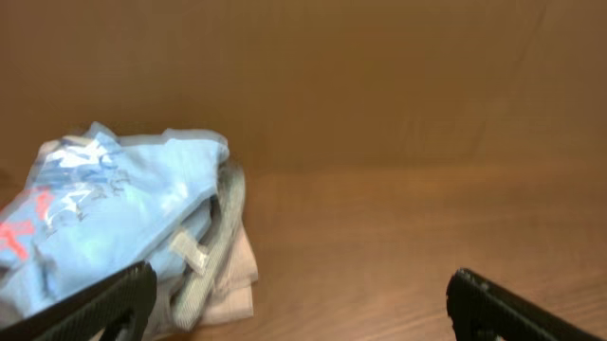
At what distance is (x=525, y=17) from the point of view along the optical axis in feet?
1.35

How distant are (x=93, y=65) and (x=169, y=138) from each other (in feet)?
0.48

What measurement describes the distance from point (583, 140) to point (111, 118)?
32.92 inches

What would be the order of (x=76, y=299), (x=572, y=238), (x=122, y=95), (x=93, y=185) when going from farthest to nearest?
(x=572, y=238), (x=122, y=95), (x=93, y=185), (x=76, y=299)

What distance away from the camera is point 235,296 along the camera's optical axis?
1.202 ft

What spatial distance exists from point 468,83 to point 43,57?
588 mm

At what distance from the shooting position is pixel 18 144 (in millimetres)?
470

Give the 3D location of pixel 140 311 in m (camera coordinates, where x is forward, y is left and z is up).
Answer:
(0.087, 0.047, -0.040)

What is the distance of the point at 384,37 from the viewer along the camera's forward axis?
0.41 m

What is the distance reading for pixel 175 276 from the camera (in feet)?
0.98

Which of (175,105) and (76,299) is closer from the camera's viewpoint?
(76,299)

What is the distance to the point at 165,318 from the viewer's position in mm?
294

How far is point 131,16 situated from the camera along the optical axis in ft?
1.18

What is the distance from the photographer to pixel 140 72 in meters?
0.41

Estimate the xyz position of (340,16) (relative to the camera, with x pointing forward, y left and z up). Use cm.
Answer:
(38.6, -4.6, 19.5)

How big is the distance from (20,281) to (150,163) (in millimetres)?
153

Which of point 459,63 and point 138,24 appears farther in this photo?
point 459,63
